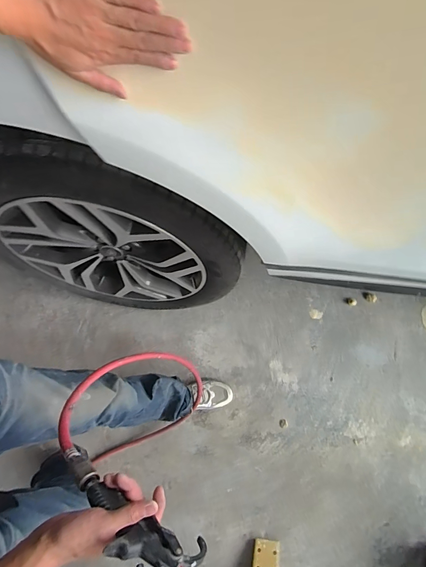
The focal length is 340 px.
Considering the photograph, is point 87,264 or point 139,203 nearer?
point 139,203

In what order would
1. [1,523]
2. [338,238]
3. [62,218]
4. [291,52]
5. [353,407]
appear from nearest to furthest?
[291,52]
[1,523]
[338,238]
[62,218]
[353,407]

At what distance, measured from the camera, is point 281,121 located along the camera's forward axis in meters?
0.483

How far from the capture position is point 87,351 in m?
1.265

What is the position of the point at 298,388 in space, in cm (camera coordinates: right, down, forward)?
(29.9, 36.6, 112.9)

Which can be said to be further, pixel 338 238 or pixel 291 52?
pixel 338 238

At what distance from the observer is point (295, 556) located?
934 mm

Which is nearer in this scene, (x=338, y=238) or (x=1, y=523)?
(x=1, y=523)

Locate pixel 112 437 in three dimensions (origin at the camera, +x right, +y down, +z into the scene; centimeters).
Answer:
(-32.1, 50.8, 112.2)

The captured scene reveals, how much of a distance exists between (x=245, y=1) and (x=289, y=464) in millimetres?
1114

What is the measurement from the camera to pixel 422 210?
568mm

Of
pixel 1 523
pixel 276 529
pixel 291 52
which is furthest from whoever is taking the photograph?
pixel 276 529

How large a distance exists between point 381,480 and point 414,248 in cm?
77.5

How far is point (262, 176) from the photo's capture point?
0.560 m

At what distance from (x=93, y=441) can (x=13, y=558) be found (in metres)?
0.799

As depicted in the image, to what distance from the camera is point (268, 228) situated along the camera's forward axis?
0.655 meters

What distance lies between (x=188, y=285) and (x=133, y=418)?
1.329ft

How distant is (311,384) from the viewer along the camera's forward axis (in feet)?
3.698

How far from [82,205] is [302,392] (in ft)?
2.844

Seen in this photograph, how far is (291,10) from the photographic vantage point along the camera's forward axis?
0.375 m

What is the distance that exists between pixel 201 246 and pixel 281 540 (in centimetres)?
89.6

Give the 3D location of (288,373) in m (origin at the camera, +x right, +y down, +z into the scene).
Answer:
(0.269, 0.318, 1.154)

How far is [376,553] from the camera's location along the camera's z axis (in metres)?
0.899
